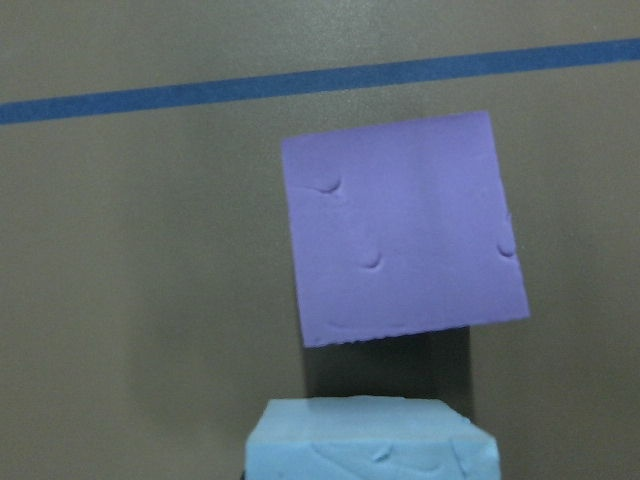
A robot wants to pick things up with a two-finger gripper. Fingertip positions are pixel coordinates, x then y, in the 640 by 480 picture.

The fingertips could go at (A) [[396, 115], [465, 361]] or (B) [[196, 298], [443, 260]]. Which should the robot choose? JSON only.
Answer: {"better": "A", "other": "finger_hits_object"}

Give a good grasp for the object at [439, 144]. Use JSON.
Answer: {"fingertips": [[362, 123], [434, 363]]}

